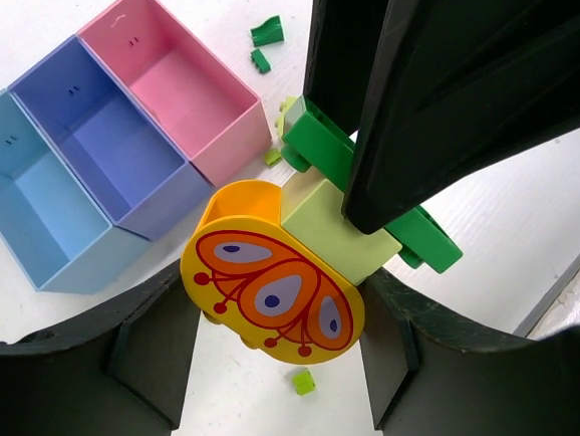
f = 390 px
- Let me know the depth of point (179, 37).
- Maybe 371 millimeters.
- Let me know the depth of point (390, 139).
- Maybe 85 millimeters.
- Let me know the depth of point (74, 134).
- Maybe 398 millimeters.
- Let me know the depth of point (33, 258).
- Maybe 314 millimeters.
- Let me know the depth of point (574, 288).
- Maybe 316 millimeters.
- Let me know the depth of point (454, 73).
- Maybe 74 millimeters.
